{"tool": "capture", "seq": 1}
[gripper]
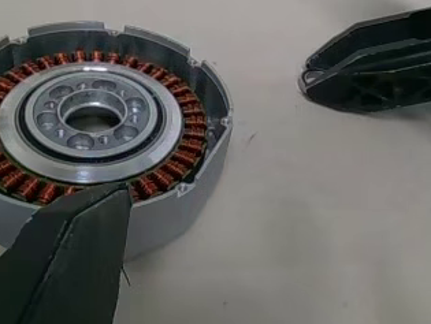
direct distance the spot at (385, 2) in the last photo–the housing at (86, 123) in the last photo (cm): 20
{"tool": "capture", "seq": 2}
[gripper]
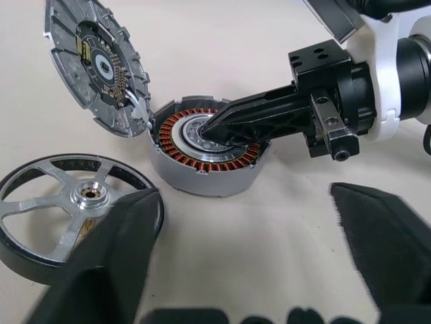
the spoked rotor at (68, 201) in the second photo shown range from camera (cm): 13
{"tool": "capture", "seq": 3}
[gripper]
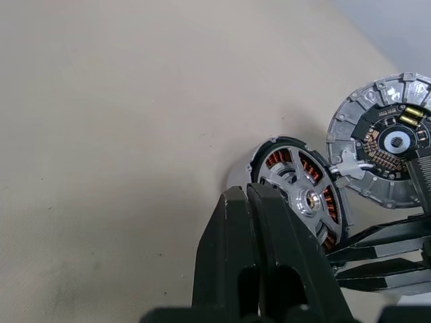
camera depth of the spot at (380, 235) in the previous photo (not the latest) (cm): 7
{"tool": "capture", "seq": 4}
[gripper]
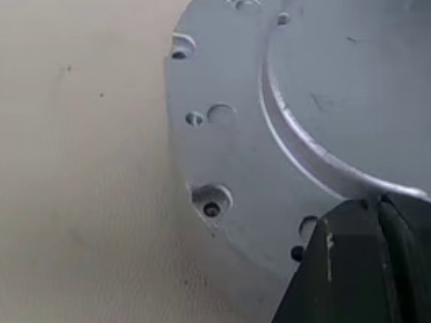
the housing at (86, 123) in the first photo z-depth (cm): 18
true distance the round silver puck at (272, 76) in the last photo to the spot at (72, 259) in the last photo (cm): 5
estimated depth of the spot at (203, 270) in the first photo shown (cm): 17
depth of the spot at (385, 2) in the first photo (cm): 30
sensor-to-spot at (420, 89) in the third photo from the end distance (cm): 14
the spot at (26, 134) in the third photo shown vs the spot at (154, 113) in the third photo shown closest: spot at (26, 134) in the third photo shown
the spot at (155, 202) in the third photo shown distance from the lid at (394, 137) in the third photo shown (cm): 16
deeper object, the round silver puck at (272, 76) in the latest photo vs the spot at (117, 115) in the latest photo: spot at (117, 115) in the latest photo
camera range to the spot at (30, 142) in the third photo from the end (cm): 18
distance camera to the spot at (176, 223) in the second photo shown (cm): 16
